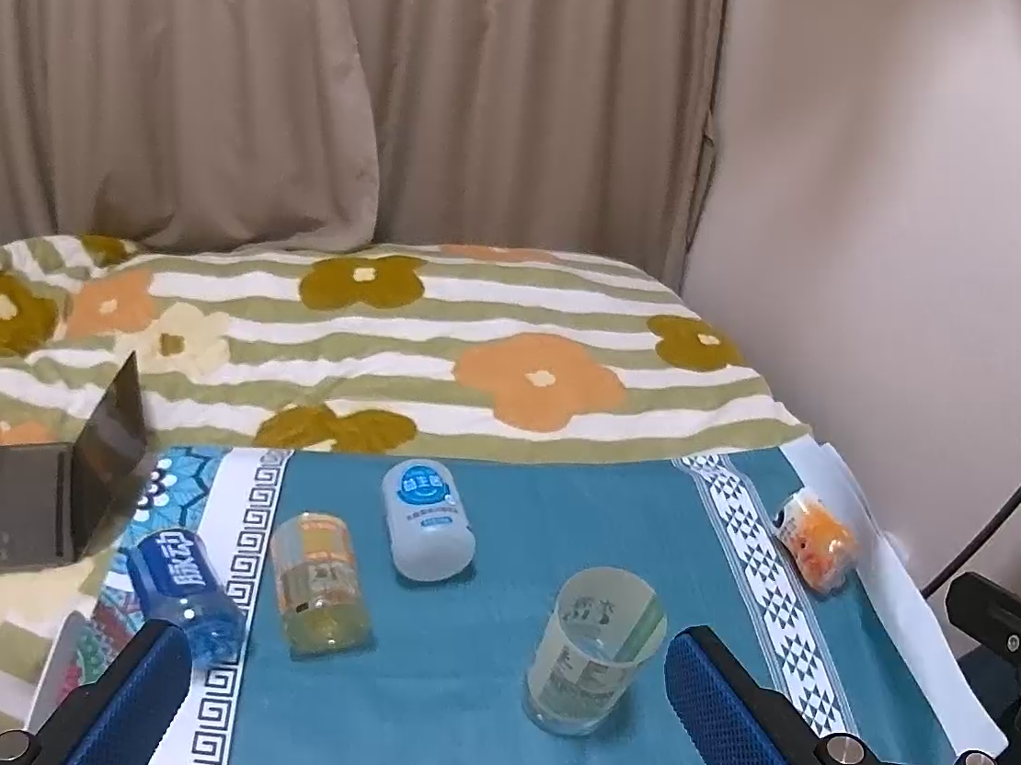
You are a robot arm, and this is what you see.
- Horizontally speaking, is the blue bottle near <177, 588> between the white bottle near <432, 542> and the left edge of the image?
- Yes.
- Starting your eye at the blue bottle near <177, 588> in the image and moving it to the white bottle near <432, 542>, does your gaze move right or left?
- Right.
